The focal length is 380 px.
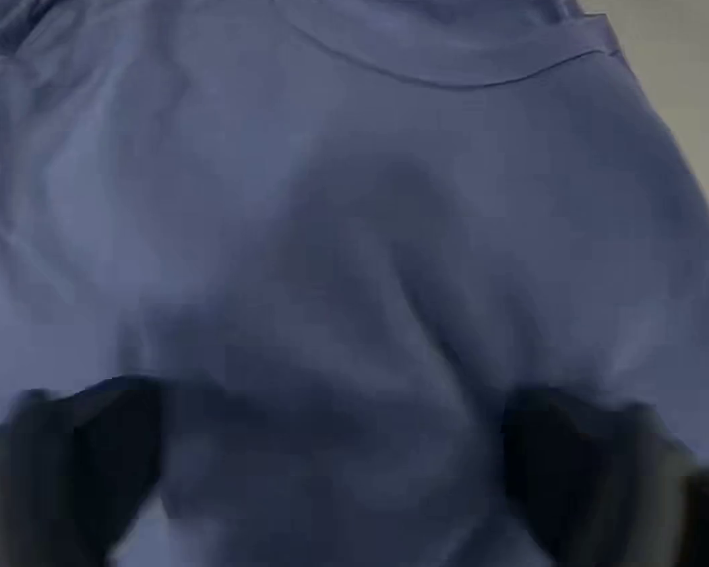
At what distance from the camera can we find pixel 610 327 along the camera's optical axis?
104 mm

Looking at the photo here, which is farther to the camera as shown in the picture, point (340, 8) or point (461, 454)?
point (340, 8)

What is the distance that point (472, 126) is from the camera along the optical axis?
4.75 inches

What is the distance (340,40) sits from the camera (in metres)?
0.130

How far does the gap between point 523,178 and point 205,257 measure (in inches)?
4.08

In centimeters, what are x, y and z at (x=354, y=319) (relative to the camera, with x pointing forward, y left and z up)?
(10.5, 0.0, -1.0)

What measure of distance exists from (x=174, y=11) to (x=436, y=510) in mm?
227

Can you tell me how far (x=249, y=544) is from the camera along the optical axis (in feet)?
0.293

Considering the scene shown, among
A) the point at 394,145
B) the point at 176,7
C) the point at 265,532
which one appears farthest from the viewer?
the point at 176,7

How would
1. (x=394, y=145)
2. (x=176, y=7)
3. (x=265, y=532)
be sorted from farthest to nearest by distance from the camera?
(x=176, y=7)
(x=394, y=145)
(x=265, y=532)

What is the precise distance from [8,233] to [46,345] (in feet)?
0.178

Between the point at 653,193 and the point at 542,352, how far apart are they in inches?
2.98

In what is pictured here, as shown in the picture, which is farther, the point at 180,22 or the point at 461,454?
the point at 180,22

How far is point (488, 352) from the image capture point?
0.104 m

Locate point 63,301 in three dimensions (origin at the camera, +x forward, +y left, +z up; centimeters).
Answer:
(10.5, 9.7, -1.0)

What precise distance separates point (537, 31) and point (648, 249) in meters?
0.102

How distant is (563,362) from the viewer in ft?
0.333

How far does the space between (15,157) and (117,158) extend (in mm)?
65

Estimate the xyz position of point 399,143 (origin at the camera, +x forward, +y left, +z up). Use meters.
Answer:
(0.119, -0.015, 0.046)

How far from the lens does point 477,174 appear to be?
4.58 inches

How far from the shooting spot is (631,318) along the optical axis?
0.337ft

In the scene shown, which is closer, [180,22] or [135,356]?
[135,356]

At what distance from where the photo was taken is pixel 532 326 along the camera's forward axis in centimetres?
10.4
